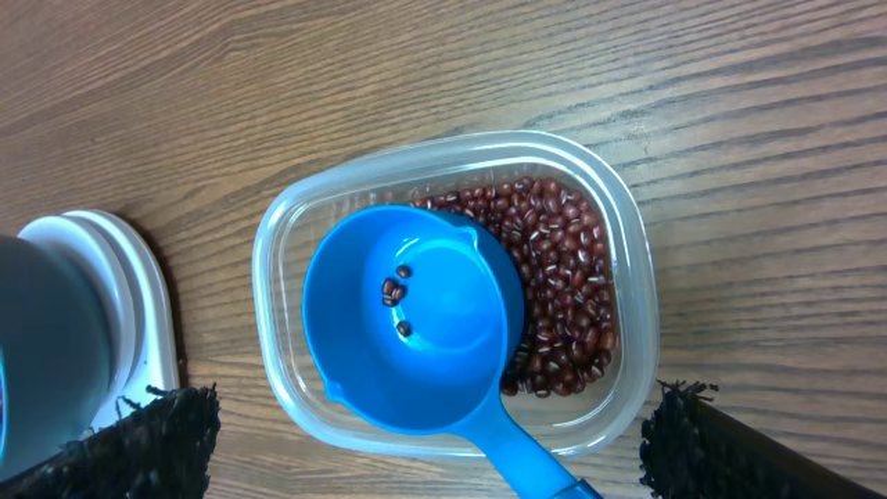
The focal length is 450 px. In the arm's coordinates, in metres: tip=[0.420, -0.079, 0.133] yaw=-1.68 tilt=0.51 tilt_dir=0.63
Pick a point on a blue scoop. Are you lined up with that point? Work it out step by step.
Blue scoop: at (417, 380)
Spot straight below the gripper: (507, 338)
Error right in the image ≈ -0.045 m
Error up in the image ≈ -0.029 m
Image right, in the arm's axes = (cos(yaw), sin(yaw)) = (cos(-1.68), sin(-1.68)) = (-0.109, -0.994)
Image up, in the arm's axes = (-sin(yaw), cos(yaw)) = (0.994, -0.109)
Move = error right · image right + error up · image up = -0.045 · (-0.109, -0.994) + (-0.029) · (0.994, -0.109) = (-0.024, 0.048) m
Target = tip + move = (0.420, -0.079) + (-0.024, 0.048) = (0.396, -0.031) m
Distance to move = √((-0.024)² + 0.048²) = 0.054 m
Lined up (within 0.02 m)? 0.054 ≥ 0.02, so no
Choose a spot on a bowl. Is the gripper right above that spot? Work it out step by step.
Bowl: at (395, 175)
Spot straight below the gripper: (507, 338)
Error right in the image ≈ -0.045 m
Error up in the image ≈ 0.057 m
Image right, in the arm's axes = (cos(yaw), sin(yaw)) = (cos(-1.68), sin(-1.68)) = (-0.109, -0.994)
Image up, in the arm's axes = (-sin(yaw), cos(yaw)) = (0.994, -0.109)
Move = error right · image right + error up · image up = -0.045 · (-0.109, -0.994) + 0.057 · (0.994, -0.109) = (0.062, 0.039) m
Target = tip + move = (0.420, -0.079) + (0.062, 0.039) = (0.482, -0.040) m
Distance to move = √(0.062² + 0.039²) = 0.073 m
Lined up (within 0.02 m)? 0.073 ≥ 0.02, so no
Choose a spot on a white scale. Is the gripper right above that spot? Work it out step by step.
White scale: at (88, 234)
Spot straight below the gripper: (507, 338)
Error right in the image ≈ -0.293 m
Error up in the image ≈ 0.031 m
Image right, in the arm's axes = (cos(yaw), sin(yaw)) = (cos(-1.68), sin(-1.68)) = (-0.109, -0.994)
Image up, in the arm's axes = (-sin(yaw), cos(yaw)) = (0.994, -0.109)
Move = error right · image right + error up · image up = -0.293 · (-0.109, -0.994) + 0.031 · (0.994, -0.109) = (0.063, 0.288) m
Target = tip + move = (0.420, -0.079) + (0.063, 0.288) = (0.483, 0.209) m
Distance to move = √(0.063² + 0.288²) = 0.295 m
Lined up (within 0.02 m)? 0.295 ≥ 0.02, so no
